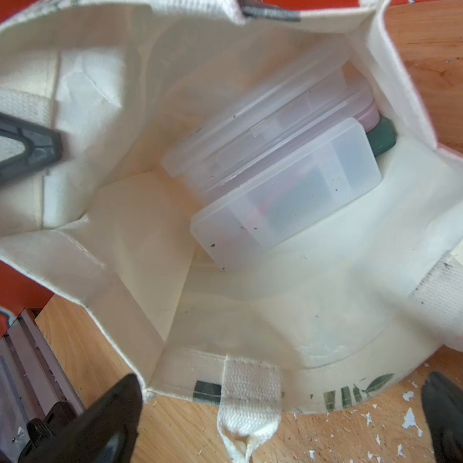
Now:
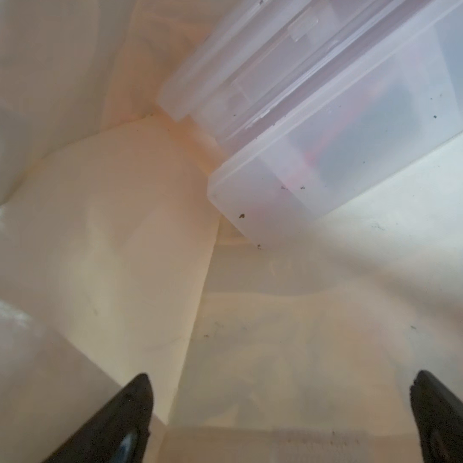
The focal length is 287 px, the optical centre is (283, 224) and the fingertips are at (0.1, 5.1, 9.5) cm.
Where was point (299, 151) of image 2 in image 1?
[254, 204]
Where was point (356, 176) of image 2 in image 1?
[291, 228]
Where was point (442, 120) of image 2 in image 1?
[341, 192]
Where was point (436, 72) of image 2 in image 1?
[335, 165]
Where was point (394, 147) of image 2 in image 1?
[315, 212]
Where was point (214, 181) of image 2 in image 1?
[197, 219]
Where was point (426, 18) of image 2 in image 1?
[327, 136]
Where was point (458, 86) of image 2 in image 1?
[348, 174]
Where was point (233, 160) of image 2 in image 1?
[211, 206]
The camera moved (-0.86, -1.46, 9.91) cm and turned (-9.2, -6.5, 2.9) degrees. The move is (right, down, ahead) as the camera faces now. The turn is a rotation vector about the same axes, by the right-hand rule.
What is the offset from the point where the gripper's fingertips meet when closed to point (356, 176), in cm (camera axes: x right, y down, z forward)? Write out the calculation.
In image 1: (291, 228)
Lens distortion: small
With the camera's turn undone = (291, 228) rotated by (9.2, 6.5, -2.9) degrees = (323, 180)
Shift in x = 323 - 356 = -33 px
Pixels from centre = 323 - 283 = 40 px
Depth = (focal length × move right - pixels from centre × move ahead) / shift = (287 × (-0.86) - 40 × 9.91) / (-33) = (-246.82 - 396.4) / (-33) = -643.22 / (-33) = 19.5 cm
Right of the camera ≈ 5.0 cm
Down from the camera ≈ -3.1 cm
From the fingertips = (right, down, depth) - fingertips = (5.0, -3.1, 19.5) - (0.1, 5.1, 9.5) = (4.9, -8.2, 10.0) cm
Between the fingers? no
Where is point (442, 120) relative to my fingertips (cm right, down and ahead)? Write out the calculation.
In image 1: (341, 192)
Lens distortion: small
With the camera's turn undone = (341, 192) rotated by (9.2, 6.5, -2.9) degrees = (375, 138)
Shift in x = 375 - 442 = -67 px
Pixels from centre = 375 - 283 = 92 px
Depth = (focal length × move right - pixels from centre × move ahead) / shift = (287 × (-0.86) - 92 × 9.91) / (-67) = (-246.82 - 911.72) / (-67) = -1158.54 / (-67) = 17.3 cm
Right of the camera ≈ 9.6 cm
Down from the camera ≈ -5.9 cm
From the fingertips = (right, down, depth) - fingertips = (9.6, -5.9, 17.3) - (0.1, 5.1, 9.5) = (9.5, -11.0, 7.8) cm
Between the fingers? no
